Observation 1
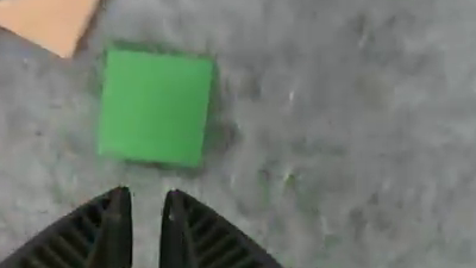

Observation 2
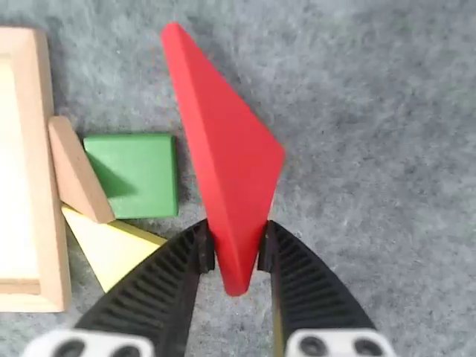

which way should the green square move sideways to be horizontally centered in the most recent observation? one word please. right
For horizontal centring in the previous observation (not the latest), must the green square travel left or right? right
